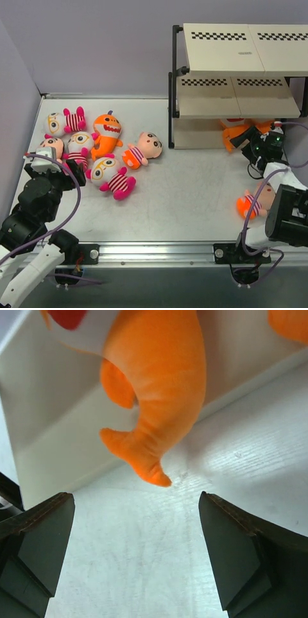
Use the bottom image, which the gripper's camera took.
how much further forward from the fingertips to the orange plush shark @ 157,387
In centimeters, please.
I'd say 6.7 centimeters.
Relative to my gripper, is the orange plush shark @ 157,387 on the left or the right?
Right!
